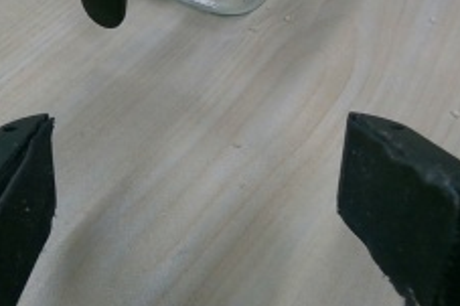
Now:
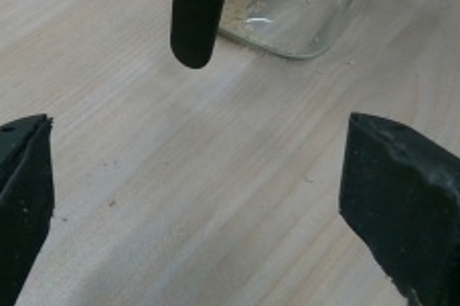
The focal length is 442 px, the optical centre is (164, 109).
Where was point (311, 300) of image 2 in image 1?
[233, 273]
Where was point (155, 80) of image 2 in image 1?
[74, 44]
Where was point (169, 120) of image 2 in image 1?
[88, 87]
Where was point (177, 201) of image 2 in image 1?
[92, 174]
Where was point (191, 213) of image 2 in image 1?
[107, 186]
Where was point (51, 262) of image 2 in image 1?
out of view
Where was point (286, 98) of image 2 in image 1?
[216, 58]
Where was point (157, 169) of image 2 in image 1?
[72, 140]
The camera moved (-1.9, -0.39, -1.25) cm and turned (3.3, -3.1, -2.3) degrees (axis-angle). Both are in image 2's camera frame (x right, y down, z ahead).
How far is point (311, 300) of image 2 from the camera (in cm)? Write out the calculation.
In image 1: (233, 273)
Lens distortion: small
Without the rotation = (233, 273) rotated by (-3.3, 3.1, 2.3) degrees = (252, 308)
Shift in x = 252 - 311 = -59 px
Pixels from centre = 252 - 164 = 88 px
Depth = (focal length * move right - pixels from centre * move ahead) / shift = (442 * (-1.9) - 88 * (-1.25)) / (-59) = (-839.8 - (-110)) / (-59) = -729.8 / (-59) = 12.4 cm
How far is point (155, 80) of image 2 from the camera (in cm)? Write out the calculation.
In image 1: (74, 44)
Lens distortion: small
Without the rotation = (74, 44) rotated by (-3.3, 3.1, 2.3) degrees = (101, 67)
Shift in x = 101 - 155 = -54 px
Pixels from centre = 101 - 164 = -63 px
Depth = (focal length * move right - pixels from centre * move ahead) / shift = (442 * (-1.9) - (-63) * (-1.25)) / (-54) = (-839.8 - 78.75) / (-54) = -918.55 / (-54) = 17.0 cm
